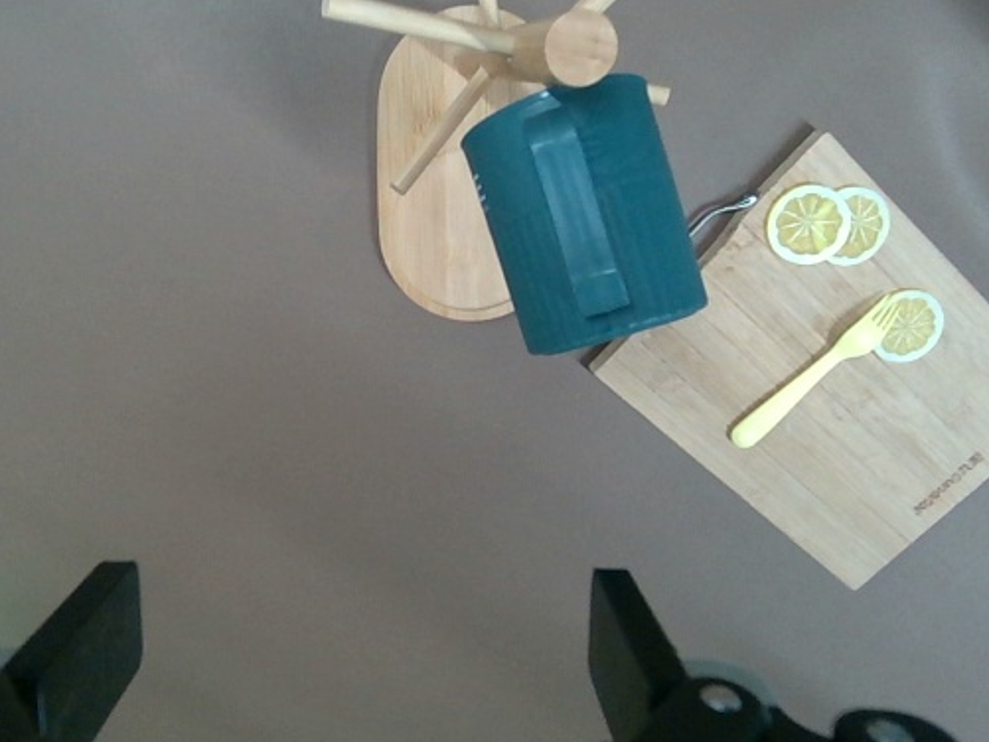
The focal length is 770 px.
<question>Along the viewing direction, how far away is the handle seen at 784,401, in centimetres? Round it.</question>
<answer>59 centimetres</answer>
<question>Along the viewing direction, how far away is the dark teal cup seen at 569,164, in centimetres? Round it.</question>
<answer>27 centimetres</answer>
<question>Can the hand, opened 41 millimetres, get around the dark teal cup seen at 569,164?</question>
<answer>no</answer>
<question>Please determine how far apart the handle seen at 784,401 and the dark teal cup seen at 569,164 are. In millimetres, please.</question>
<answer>415 millimetres</answer>
